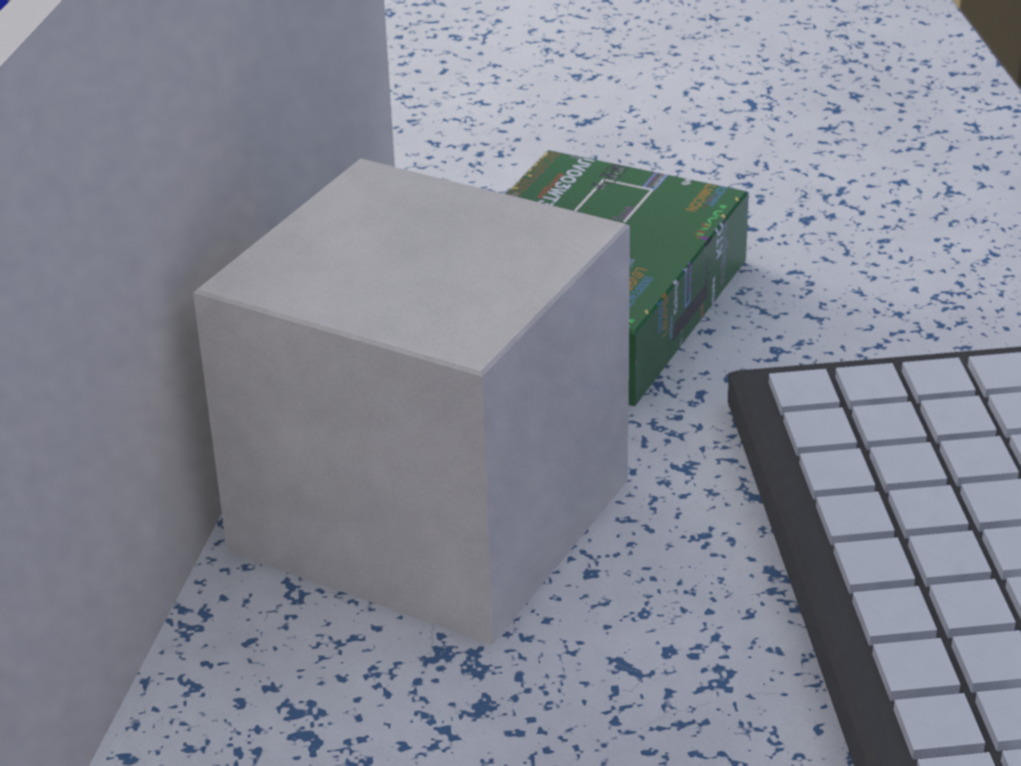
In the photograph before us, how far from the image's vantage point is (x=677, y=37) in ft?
2.632

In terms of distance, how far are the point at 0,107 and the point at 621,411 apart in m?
0.204

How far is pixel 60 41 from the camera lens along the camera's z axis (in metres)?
0.429

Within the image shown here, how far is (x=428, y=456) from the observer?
1.611 feet

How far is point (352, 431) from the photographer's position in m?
0.499

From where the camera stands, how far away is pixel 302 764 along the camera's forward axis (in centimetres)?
48.3

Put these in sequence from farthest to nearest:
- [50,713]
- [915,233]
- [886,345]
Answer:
[915,233], [886,345], [50,713]

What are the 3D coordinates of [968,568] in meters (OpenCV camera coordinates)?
(0.112, 0.045, 0.509)

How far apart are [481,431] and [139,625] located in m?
0.101

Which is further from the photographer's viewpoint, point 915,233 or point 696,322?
point 915,233

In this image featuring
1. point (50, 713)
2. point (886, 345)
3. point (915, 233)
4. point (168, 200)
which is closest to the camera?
point (50, 713)

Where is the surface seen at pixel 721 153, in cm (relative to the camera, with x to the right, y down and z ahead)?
(7.3, -8.0, 72.3)

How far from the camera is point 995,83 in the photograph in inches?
30.01

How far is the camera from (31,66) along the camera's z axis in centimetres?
41.6

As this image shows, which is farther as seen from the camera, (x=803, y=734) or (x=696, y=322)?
(x=696, y=322)

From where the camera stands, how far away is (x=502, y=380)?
0.479 meters

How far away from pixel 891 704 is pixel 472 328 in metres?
0.129

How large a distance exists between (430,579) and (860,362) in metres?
0.151

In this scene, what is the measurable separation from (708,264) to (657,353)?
4.0 centimetres

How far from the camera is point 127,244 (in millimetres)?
476

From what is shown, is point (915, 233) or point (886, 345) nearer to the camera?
point (886, 345)

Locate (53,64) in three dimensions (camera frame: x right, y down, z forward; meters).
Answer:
(-0.094, -0.065, 0.427)

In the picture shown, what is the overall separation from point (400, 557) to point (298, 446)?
0.037 m
